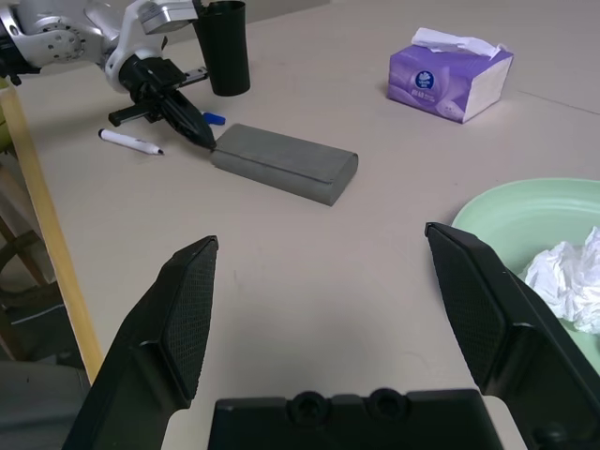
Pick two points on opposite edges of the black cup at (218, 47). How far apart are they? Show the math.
True size ≈ 6.5 cm
Opposite edges: (202, 48), (246, 46)
Apparent size = √((246 - 202)² + (48 - 46)²) = 44 px
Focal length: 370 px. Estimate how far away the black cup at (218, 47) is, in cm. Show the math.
Depth = focal length × true size / apparent size = 370 × 6.5 / 44 = 54.7 cm
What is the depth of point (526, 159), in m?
0.395
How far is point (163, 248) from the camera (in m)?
0.335
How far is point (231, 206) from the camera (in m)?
0.374
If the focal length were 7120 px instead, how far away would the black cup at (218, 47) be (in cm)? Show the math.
Depth = focal length × true size / apparent size = 7120 × 6.5 / 44 = 1051.8 cm
